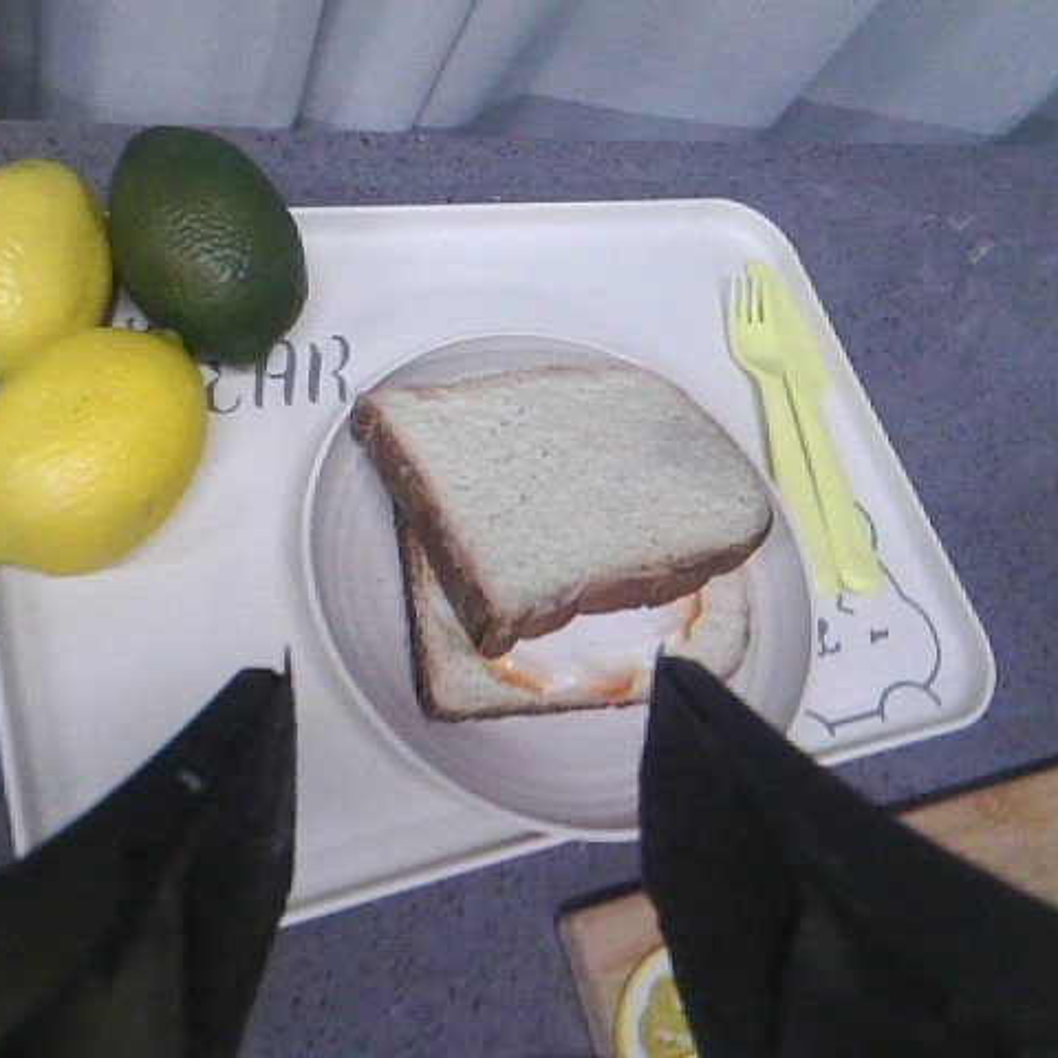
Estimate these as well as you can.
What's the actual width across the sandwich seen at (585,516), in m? 0.135 meters
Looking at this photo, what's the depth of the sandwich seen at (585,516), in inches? 14.5 inches
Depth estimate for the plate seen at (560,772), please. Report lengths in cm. 38.0 centimeters
